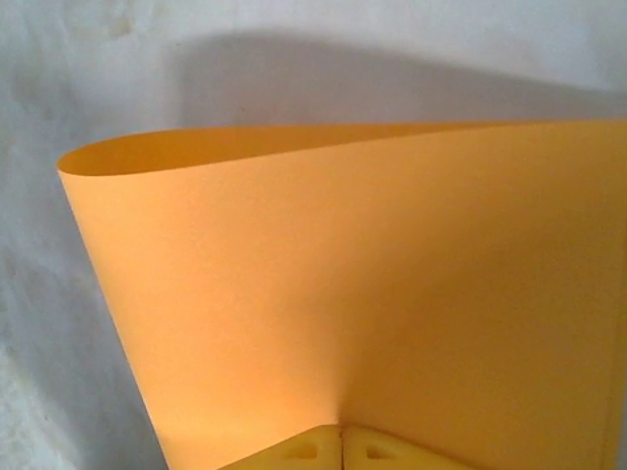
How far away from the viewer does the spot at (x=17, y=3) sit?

16.4 centimeters

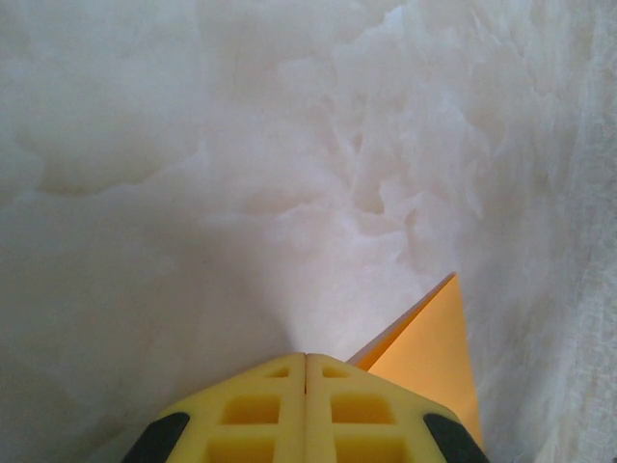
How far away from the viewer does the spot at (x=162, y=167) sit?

7.2 centimeters

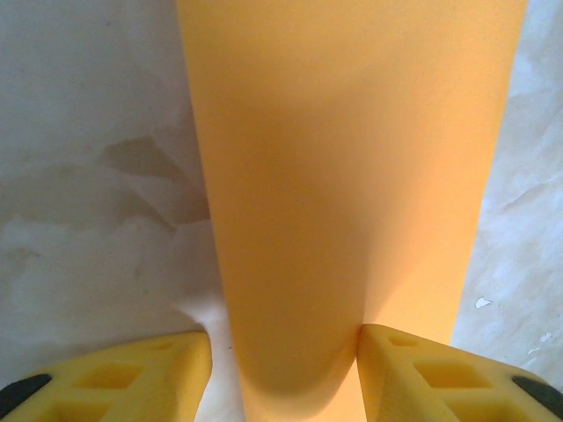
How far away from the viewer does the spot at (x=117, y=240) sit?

6.9 centimeters

